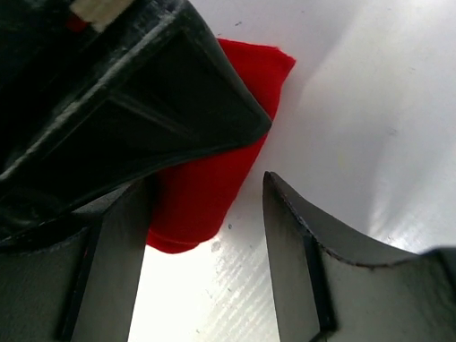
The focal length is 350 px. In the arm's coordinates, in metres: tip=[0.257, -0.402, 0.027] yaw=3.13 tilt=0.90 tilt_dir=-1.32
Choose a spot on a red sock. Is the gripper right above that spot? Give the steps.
Red sock: pixel (200, 188)
Spot straight below the gripper: (207, 178)
Offset right in the image ~ 0.002 m
Offset up in the image ~ -0.002 m
Image right, in the arm's axes = (cos(yaw), sin(yaw)) = (cos(3.13), sin(3.13)) = (-1.000, 0.012)
Image up, in the arm's axes = (-sin(yaw), cos(yaw)) = (-0.012, -1.000)
Move = offset right * image right + offset up * image up = 0.002 * (-1.000, 0.012) + (-0.002) * (-0.012, -1.000) = (-0.002, 0.002) m
Goal = tip + move = (0.257, -0.402) + (-0.002, 0.002) = (0.255, -0.400) m
Length of the move = sqrt((-0.002)**2 + 0.002**2) = 0.003 m
Lined up (within 0.02 m)? 0.003 < 0.02, so yes
